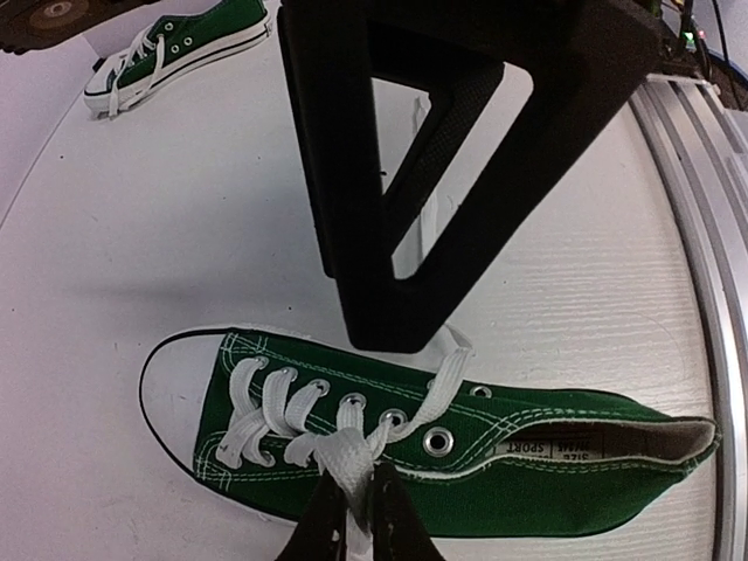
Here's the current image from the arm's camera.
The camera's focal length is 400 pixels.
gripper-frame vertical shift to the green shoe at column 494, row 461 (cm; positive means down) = 2.6
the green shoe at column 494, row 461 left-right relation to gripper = right
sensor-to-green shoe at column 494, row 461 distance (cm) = 12.5
